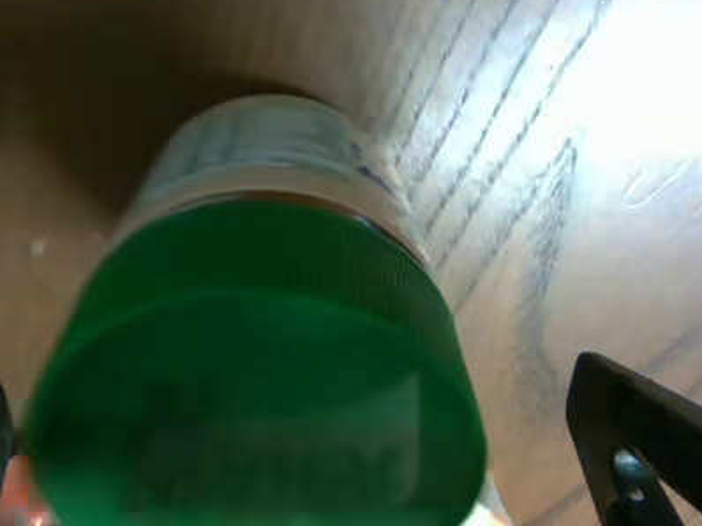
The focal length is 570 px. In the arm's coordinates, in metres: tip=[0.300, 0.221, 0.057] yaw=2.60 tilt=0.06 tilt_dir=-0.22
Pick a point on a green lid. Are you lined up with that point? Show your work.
Green lid: at (267, 368)
Spot straight below the gripper: (275, 416)
Gap right in the picture ≈ 0.000 m
Gap up in the picture ≈ 0.023 m
Picture right, in the arm's axes = (cos(yaw), sin(yaw)) = (cos(2.60), sin(2.60)) = (-0.857, 0.516)
Picture up, in the arm's axes = (-sin(yaw), cos(yaw)) = (-0.516, -0.857)
Move = gap right × picture right + gap up × picture up = 0.000 × (-0.857, 0.516) + 0.023 × (-0.516, -0.857) = (-0.012, -0.020) m
New position = tip + move = (0.300, 0.221) + (-0.012, -0.020) = (0.288, 0.201) m
Distance to move = √((-0.012)² + (-0.020)²) = 0.023 m
Lined up (within 0.02 m)? 0.023 ≥ 0.02, so no
